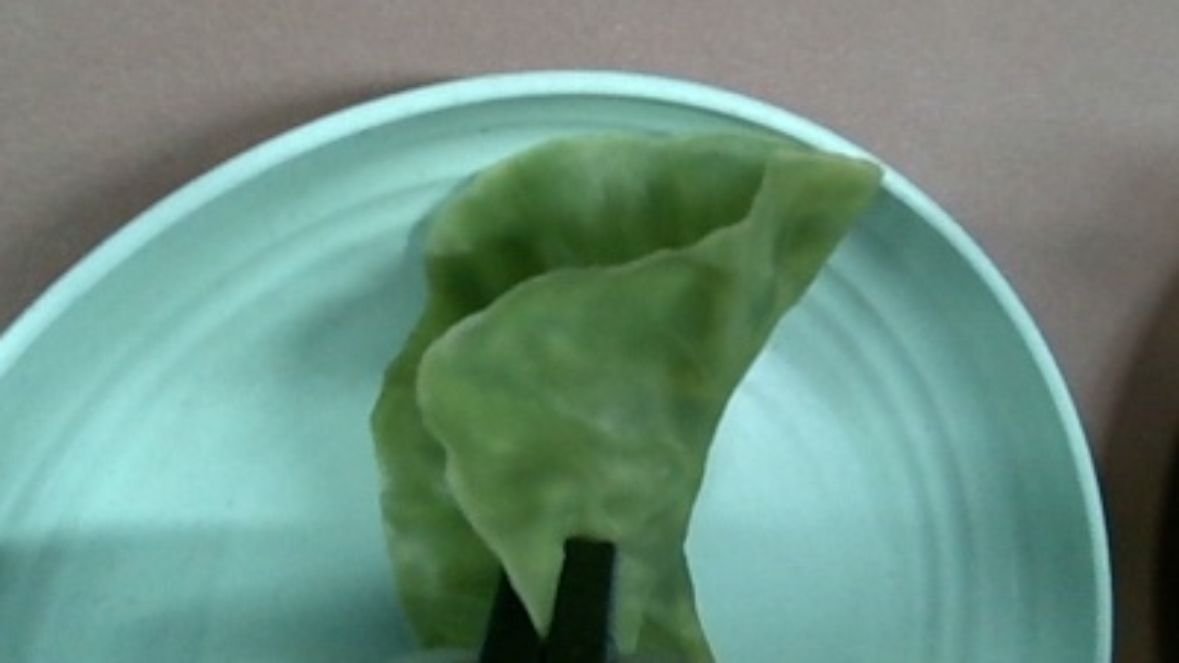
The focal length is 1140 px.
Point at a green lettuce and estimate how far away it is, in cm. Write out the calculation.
Location: (623, 376)
Edge pixels: (540, 628), (669, 137)
Apparent size = √((669 - 540)² + (628 - 137)²) = 508 px
Real size ≈ 7.2 cm
Depth = focal length × real size / apparent size = 1140 × 7.2 / 508 = 16.2 cm
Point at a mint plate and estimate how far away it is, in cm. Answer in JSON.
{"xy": [68, 497], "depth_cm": 15.2}
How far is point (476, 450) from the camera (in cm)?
15.2
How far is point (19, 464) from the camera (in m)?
0.144
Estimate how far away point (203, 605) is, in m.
0.164
